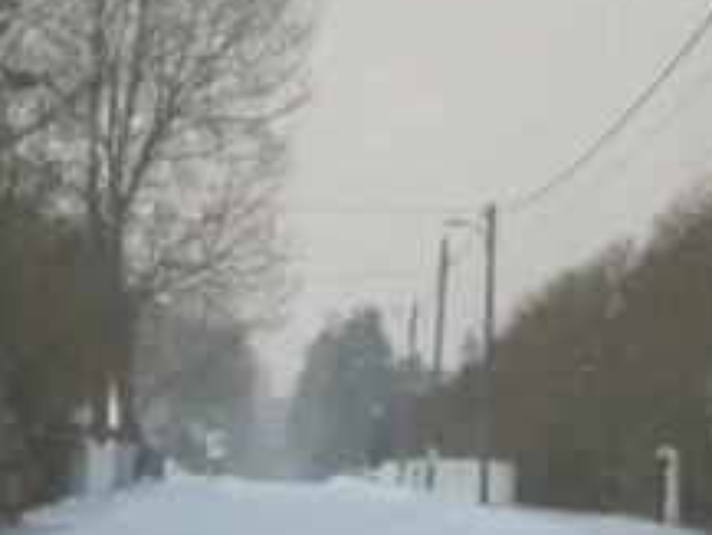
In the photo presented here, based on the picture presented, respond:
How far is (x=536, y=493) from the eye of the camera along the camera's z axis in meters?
79.9

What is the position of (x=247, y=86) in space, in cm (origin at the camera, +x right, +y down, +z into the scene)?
(-237, -397, 5648)

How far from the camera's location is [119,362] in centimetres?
5464

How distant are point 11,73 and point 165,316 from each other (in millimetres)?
17506

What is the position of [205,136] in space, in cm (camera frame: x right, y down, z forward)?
(-333, -292, 5712)

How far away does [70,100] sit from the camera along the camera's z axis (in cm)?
5470

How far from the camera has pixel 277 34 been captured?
56066 mm

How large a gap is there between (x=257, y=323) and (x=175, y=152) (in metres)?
15.3

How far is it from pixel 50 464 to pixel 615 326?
89.2ft

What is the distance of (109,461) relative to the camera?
64.5m

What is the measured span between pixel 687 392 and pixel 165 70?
43.9 ft

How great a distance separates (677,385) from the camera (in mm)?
56640

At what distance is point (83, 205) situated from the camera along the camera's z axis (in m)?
56.2

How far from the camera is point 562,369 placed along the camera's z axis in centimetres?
7734

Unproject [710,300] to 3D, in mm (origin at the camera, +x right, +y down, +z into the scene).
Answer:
(7653, 723, 54770)

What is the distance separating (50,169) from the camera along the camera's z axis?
2048 inches
